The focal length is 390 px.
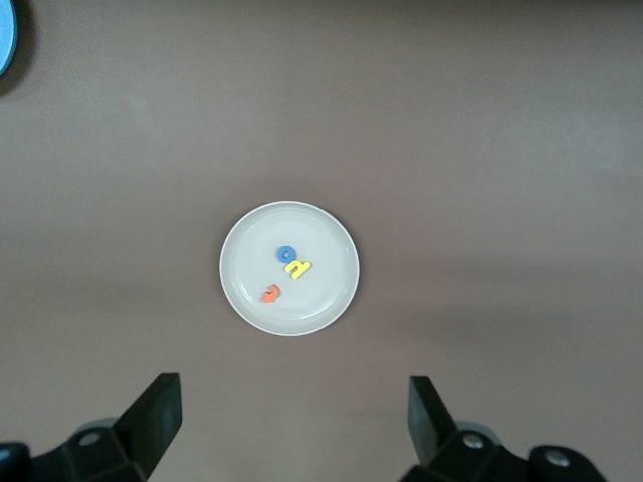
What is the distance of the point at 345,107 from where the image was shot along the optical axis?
0.536 m

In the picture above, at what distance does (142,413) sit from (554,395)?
664mm

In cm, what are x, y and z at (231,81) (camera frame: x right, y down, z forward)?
(-12.7, -22.2, 53.4)

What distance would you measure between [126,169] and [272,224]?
0.227m

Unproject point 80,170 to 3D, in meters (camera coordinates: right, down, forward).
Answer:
(-0.353, -0.105, 0.560)

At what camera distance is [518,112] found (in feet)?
1.745

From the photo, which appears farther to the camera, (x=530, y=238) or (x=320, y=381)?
(x=320, y=381)

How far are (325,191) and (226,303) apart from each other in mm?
226

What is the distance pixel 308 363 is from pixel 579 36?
1.952 ft

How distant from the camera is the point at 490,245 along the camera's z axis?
0.565m

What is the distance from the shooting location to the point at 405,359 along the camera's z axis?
1.961ft

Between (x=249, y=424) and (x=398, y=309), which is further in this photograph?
(x=249, y=424)

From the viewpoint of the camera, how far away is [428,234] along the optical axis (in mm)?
564

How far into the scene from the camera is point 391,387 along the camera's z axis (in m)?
0.606

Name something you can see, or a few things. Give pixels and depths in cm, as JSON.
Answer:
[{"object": "beige plate", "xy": [327, 297], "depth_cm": 57.7}]

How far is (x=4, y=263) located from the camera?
587mm

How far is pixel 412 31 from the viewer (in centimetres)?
51.8
